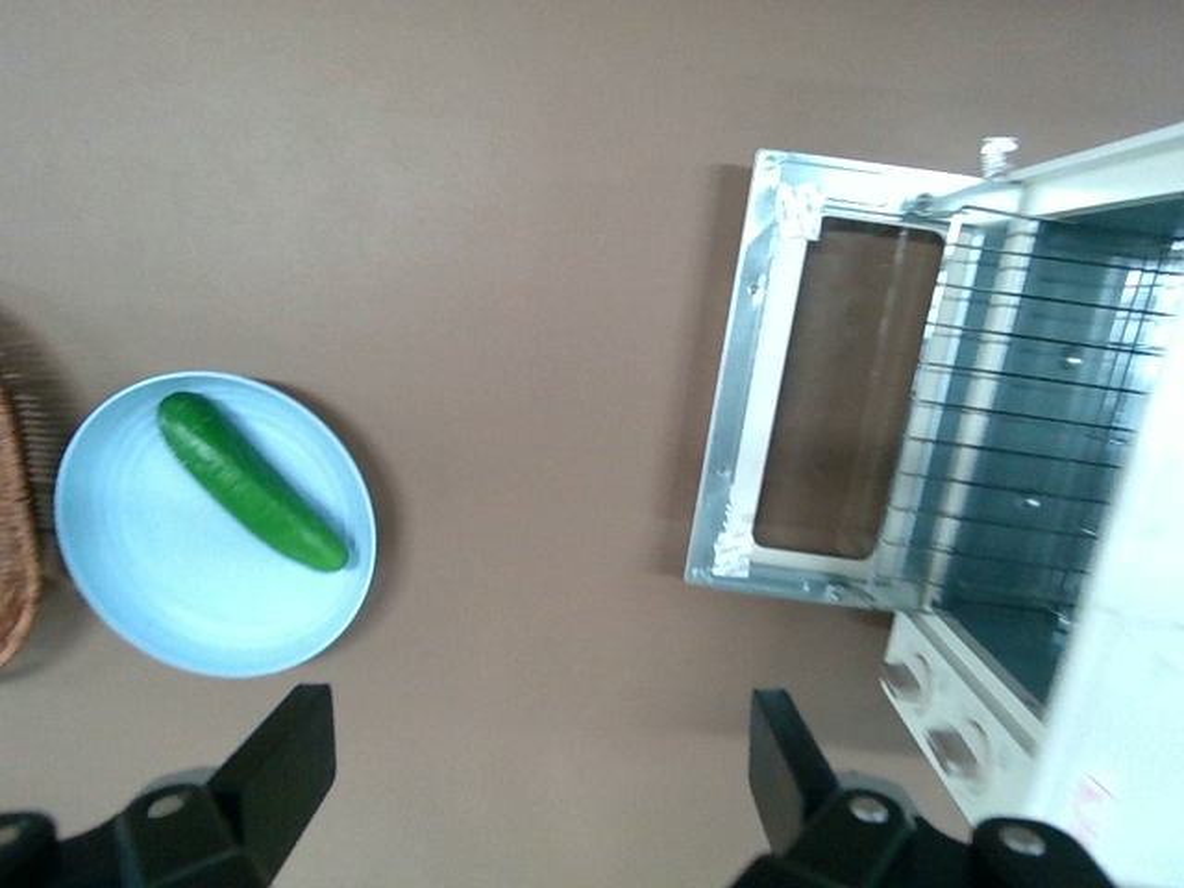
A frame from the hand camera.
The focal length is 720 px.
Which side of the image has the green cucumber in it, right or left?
Left
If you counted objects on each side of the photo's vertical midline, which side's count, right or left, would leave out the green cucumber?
Right
